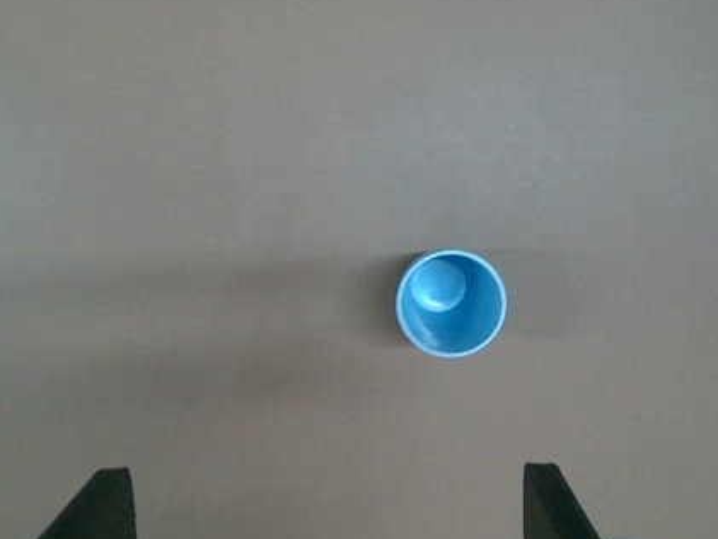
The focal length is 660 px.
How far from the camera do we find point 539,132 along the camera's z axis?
562 millimetres

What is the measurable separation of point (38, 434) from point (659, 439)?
55.8 cm

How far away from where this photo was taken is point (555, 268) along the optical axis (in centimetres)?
57.5

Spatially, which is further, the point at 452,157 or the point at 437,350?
the point at 452,157

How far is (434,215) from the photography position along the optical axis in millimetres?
574

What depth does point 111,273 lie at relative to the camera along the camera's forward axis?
58.8 cm

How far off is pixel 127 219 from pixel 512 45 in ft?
1.206

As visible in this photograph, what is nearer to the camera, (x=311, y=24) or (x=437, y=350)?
(x=437, y=350)

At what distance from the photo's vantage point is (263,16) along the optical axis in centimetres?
55.8

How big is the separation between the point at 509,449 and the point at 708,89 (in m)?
0.360

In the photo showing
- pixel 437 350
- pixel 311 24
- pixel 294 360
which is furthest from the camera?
pixel 294 360

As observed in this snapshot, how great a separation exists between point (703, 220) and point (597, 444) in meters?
0.218

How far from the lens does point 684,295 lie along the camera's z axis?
574 millimetres

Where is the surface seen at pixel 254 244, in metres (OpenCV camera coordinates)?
(-0.091, -0.022, 0.582)

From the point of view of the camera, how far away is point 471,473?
1.966 ft

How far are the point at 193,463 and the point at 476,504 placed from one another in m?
0.258

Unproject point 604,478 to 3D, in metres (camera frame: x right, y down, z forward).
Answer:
(0.221, 0.187, 0.595)

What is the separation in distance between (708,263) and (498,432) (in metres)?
0.237

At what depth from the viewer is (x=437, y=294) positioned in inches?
22.83

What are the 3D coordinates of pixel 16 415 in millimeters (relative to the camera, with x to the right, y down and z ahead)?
(-310, 131, 606)

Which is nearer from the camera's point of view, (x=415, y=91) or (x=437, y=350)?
(x=437, y=350)

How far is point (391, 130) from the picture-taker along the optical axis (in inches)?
22.28

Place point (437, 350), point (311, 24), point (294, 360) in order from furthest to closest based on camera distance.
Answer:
point (294, 360), point (311, 24), point (437, 350)
